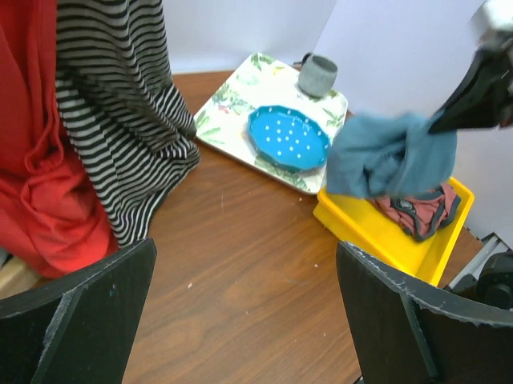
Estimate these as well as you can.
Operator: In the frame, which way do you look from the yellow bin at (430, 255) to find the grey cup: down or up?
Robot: up
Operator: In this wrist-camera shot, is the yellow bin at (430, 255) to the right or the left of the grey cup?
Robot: right
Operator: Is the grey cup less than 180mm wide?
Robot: yes
